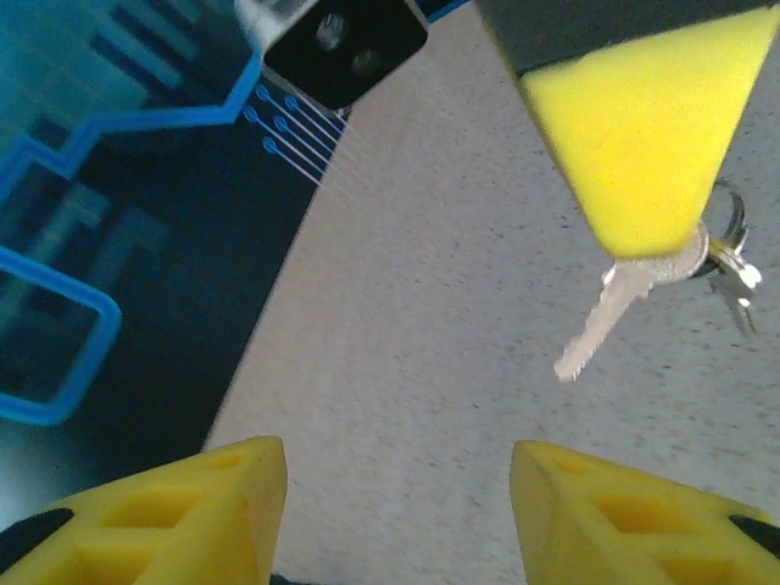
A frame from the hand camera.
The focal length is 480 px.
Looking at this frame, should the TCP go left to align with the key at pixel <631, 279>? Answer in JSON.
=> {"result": false}
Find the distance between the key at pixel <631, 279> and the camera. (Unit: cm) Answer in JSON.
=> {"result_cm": 9}
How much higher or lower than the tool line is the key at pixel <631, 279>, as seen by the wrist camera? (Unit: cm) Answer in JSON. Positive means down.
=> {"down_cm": -3}
